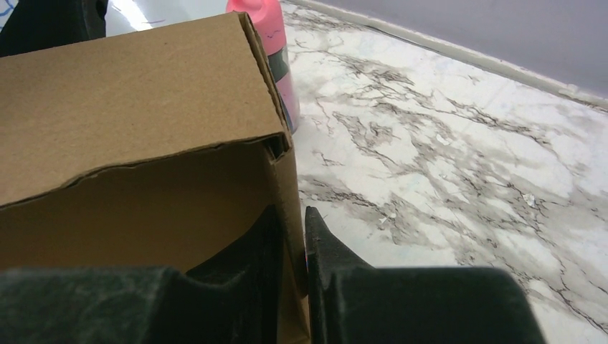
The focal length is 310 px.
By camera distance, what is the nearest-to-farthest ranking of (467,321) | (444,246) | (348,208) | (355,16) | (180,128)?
(467,321), (180,128), (444,246), (348,208), (355,16)

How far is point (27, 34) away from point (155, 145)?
10.7cm

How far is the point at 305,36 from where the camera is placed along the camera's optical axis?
439 millimetres

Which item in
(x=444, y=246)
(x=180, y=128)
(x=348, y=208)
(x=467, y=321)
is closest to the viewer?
(x=467, y=321)

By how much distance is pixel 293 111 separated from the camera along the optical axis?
0.298 meters

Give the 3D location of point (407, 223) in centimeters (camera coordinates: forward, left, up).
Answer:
(24.4, -8.0, -3.9)

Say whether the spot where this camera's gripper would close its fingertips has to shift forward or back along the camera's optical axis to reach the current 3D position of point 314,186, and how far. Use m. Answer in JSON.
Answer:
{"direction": "forward", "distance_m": 0.125}

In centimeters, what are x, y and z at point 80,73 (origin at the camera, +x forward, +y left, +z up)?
(9.7, 7.1, 3.2)

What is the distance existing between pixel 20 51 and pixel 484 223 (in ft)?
0.960

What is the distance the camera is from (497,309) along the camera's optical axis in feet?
0.099

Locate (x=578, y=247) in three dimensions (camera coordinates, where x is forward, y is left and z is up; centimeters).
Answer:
(21.9, -19.5, -5.3)

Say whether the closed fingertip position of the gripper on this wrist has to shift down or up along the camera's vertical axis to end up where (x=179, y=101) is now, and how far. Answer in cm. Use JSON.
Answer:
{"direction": "up", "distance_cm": 3.9}

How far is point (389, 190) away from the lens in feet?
0.870

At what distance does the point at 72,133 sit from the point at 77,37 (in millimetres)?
72

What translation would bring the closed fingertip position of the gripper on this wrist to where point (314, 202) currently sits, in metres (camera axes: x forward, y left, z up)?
(0.115, -0.012, -0.005)

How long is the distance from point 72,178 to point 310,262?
64 millimetres

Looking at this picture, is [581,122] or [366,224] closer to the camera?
[366,224]

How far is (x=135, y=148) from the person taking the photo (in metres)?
0.080

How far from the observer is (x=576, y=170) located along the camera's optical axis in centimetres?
26.0

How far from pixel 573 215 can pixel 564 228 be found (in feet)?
0.052

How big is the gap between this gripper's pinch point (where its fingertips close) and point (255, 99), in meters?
0.077

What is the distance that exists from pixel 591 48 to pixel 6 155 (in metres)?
0.450

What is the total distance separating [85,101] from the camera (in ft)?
0.298

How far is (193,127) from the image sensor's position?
0.267 feet

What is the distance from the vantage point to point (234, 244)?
0.095 metres

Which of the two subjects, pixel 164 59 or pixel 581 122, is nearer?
pixel 164 59

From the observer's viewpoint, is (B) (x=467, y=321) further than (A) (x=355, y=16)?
No
